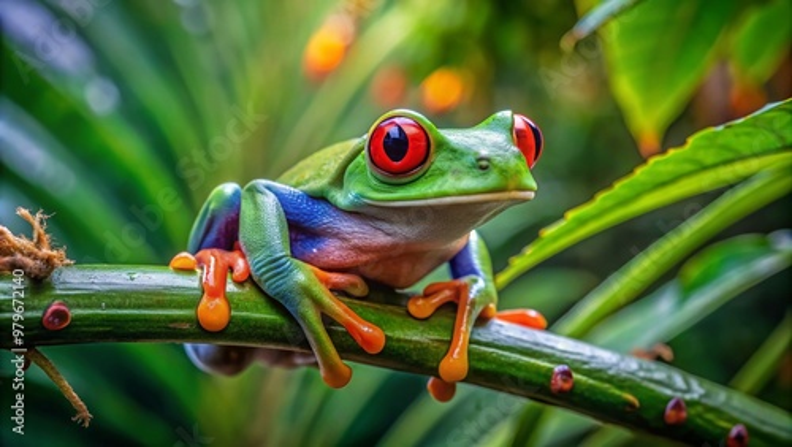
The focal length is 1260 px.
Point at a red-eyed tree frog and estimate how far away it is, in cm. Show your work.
Pixel: (368, 233)
Edges: (200, 303), (529, 176)
Size in the image = sqrt((529 - 200)^2 + (303 - 176)^2) = 353 px
Actual size: about 4.6 cm
Depth = focal length * actual size / size in the image = 1260 * 4.6 / 353 = 16.4 cm
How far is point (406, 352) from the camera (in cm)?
16.0
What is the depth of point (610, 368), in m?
0.172
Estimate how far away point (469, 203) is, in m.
0.155
